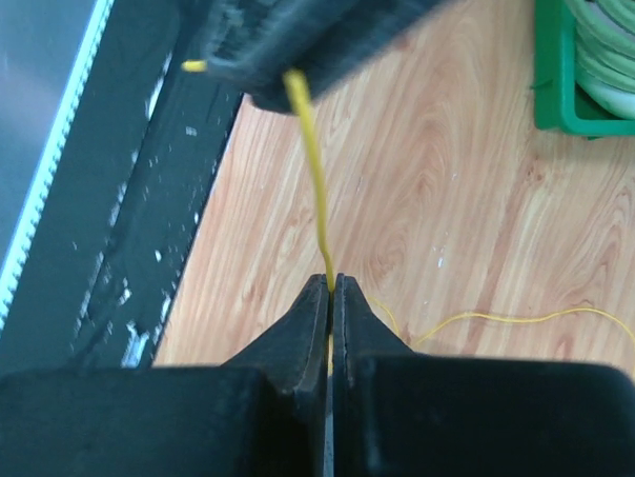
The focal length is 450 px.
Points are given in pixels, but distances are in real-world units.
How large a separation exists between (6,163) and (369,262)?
30.4 cm

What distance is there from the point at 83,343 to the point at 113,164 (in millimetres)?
147

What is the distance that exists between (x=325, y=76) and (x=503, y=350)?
0.420m

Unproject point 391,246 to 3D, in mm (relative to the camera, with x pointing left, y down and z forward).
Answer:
(-67, 7, 403)

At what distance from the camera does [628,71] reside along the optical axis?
339 mm

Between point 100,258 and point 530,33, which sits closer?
point 100,258

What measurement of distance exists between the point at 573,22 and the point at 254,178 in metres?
0.286

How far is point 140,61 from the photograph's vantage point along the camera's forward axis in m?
0.364

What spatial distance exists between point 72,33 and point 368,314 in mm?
372

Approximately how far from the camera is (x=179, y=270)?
381 mm

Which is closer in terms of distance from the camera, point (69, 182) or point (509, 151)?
point (69, 182)

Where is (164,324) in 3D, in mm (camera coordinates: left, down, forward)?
(128, 72, 381)

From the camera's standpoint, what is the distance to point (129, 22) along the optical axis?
362 mm

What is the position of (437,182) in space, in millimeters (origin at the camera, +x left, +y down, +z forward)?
(-109, -51, 406)

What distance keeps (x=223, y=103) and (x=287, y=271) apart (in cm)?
15.1

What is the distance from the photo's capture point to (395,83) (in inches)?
15.64

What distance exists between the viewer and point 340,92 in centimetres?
39.2

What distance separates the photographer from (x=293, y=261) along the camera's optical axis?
39.3cm

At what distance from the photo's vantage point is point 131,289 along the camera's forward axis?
37.5cm

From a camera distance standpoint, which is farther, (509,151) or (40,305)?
(509,151)

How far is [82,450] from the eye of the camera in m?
0.031
